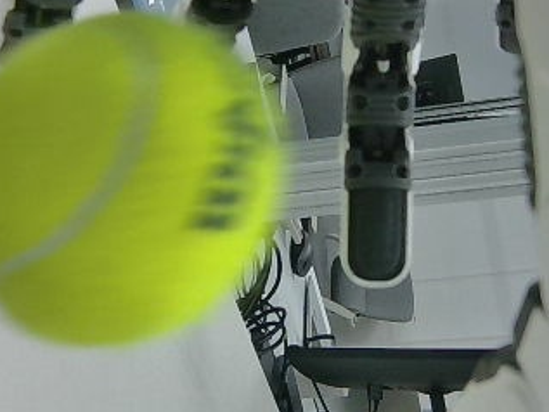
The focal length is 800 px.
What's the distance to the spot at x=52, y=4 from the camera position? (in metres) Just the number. 0.175
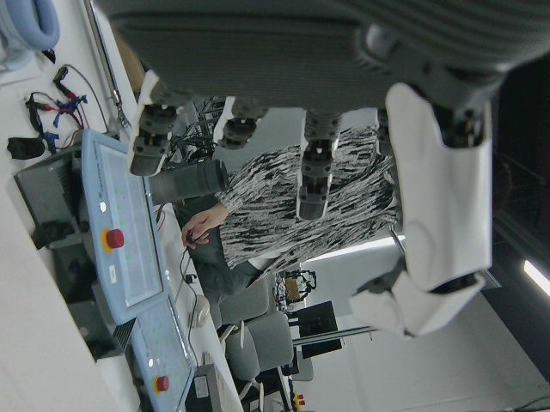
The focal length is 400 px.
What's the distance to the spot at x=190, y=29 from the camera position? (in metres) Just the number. 0.083
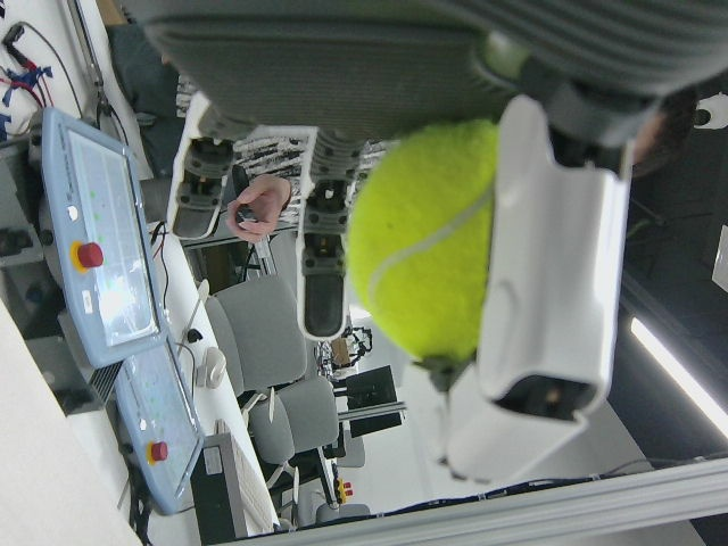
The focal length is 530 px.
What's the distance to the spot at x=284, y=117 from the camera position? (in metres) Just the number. 0.103
